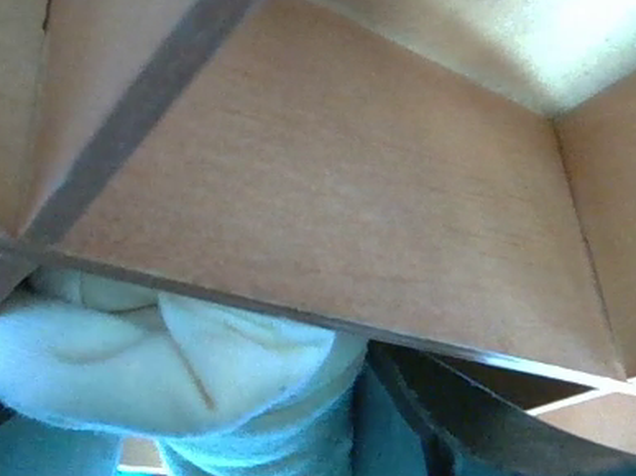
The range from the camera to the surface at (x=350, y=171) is 3.7 inches.
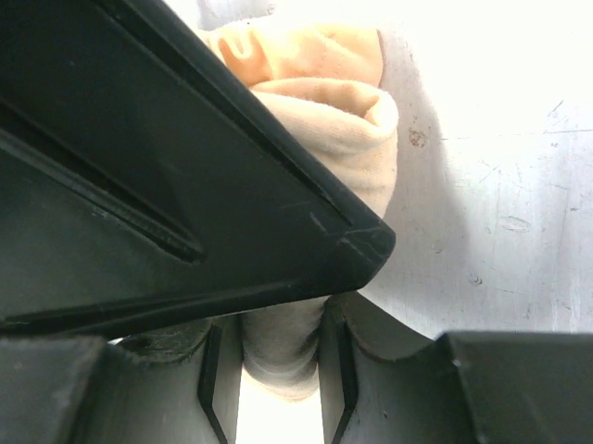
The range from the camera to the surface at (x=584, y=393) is 1.2 inches.
